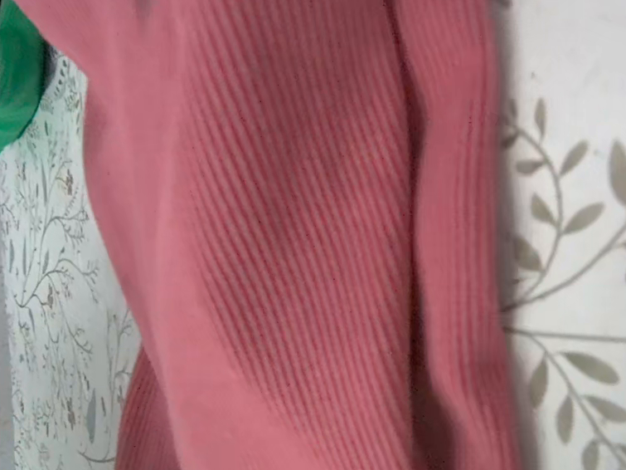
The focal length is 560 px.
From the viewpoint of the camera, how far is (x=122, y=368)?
0.280 m

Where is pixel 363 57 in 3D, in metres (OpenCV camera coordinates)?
(0.010, -0.027, 0.099)

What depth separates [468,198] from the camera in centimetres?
8.9

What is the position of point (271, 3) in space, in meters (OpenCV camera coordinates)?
(-0.005, -0.034, 0.100)

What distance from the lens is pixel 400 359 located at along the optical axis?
9.4 cm

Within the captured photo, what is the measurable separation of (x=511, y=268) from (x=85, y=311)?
0.957 feet

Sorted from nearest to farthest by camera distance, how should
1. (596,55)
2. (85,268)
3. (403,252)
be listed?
(596,55) < (403,252) < (85,268)

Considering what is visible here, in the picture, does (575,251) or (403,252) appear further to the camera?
(403,252)

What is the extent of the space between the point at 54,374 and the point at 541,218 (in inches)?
15.49

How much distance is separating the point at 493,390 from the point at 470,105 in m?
0.044

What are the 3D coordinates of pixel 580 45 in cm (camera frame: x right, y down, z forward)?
(3.9, -2.6, 7.7)

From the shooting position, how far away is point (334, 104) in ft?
0.327

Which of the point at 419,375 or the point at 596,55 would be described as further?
the point at 419,375

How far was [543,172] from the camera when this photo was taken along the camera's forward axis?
3.23 inches

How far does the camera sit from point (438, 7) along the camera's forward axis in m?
0.096

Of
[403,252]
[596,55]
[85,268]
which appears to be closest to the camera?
[596,55]

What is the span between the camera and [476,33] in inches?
3.59

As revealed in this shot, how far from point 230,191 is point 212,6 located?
0.089 ft

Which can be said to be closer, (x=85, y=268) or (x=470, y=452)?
(x=470, y=452)

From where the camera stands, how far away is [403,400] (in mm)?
93

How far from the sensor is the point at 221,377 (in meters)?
0.112

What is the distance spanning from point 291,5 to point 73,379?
0.318m

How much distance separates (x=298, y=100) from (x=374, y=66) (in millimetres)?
14
